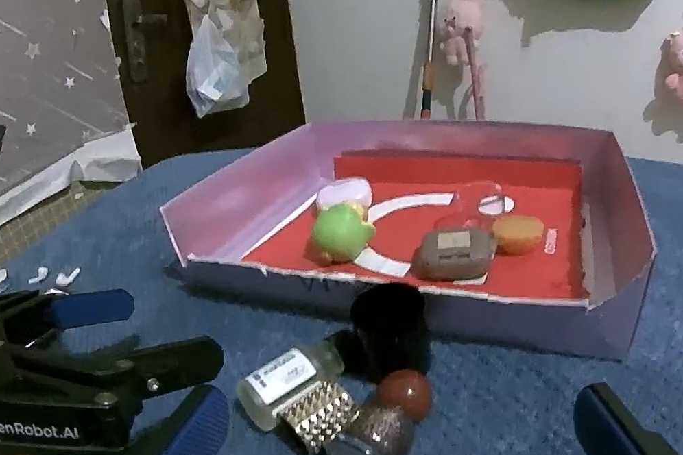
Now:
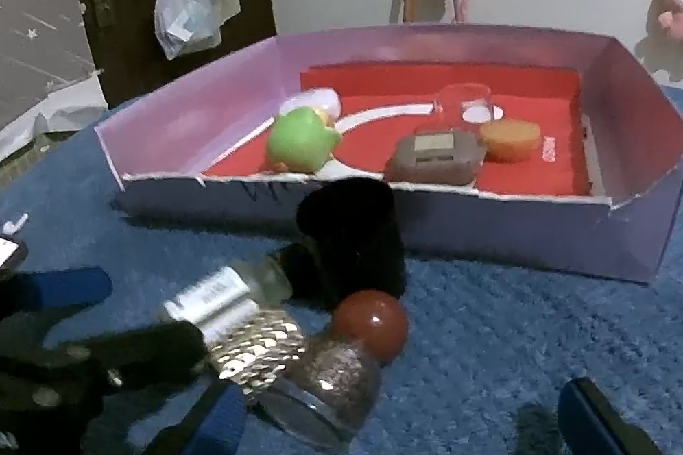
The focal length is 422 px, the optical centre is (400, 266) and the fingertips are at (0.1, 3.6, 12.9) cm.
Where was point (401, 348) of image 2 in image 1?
[428, 412]
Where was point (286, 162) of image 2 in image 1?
[330, 251]
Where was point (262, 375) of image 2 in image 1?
[325, 431]
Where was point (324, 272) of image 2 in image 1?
[370, 354]
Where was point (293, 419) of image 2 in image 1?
out of view
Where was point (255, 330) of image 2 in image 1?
[319, 398]
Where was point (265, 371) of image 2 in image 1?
[327, 429]
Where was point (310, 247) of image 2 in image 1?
[360, 335]
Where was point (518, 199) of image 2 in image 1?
[517, 302]
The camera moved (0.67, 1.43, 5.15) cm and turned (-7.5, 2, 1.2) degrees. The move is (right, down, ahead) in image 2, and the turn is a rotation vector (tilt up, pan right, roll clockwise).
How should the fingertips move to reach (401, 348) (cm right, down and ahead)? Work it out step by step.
In image 1: (428, 412)
Lens distortion: small
With the camera's turn undone = (428, 412) rotated by (7.5, -2, -1.2) degrees = (415, 352)
Parallax in x = 415 − 401 = 14 px
Pixels from centre = 415 − 400 = 15 px
Depth = (focal length × move right − pixels from centre × move ahead) / parallax = (422 × 0.67 − 15 × 5.15) / 14 = (282.74 − 77.25) / 14 = 205.49 / 14 = 14.7 cm
Right of the camera = (x − centre x) × depth / focal length = (401 − 400) × 14.7 / 422 = 0.0 cm
Down from the camera = (y − centre y) × depth / focal length = (348 − 266) × 14.7 / 422 = 2.9 cm
Offset = (right, down, depth) − fingertips = (0.0, 2.9, 14.7) − (0.1, 3.6, 12.9) = (-0.1, -0.7, 1.8) cm
Would closing now pinch that exact spot? no
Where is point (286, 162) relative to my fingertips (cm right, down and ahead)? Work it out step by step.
In image 1: (330, 251)
Lens distortion: too large to triangulate
Estimated depth ≈ 24.2 cm
Right of the camera ≈ -6.8 cm
Down from the camera ≈ -6.3 cm
Offset = (right, down, depth) − fingertips = (-6.8, -6.3, 24.2) − (0.1, 3.6, 12.9) = (-6.9, -9.9, 11.3) cm
Would closing now pinch that exact spot? no
